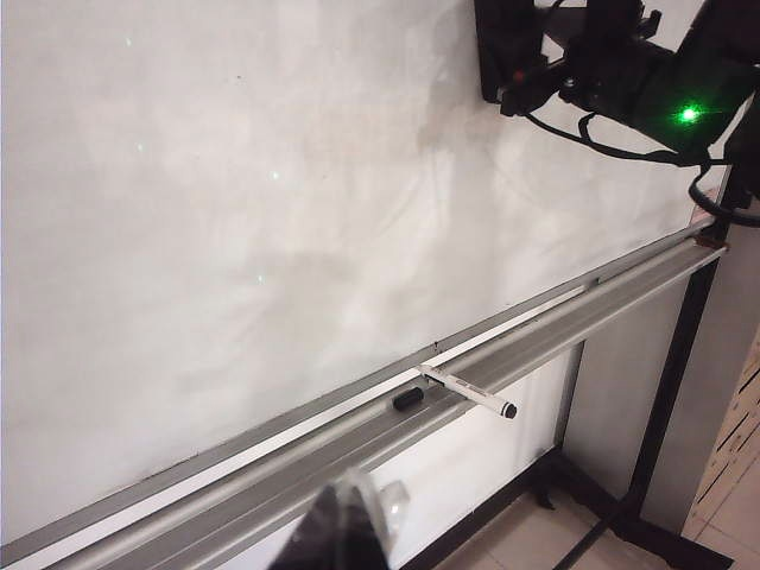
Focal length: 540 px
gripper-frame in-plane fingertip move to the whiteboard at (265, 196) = left: 8.6 centimeters, then down: 5.5 centimeters
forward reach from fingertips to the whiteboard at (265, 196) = 31.4 centimeters
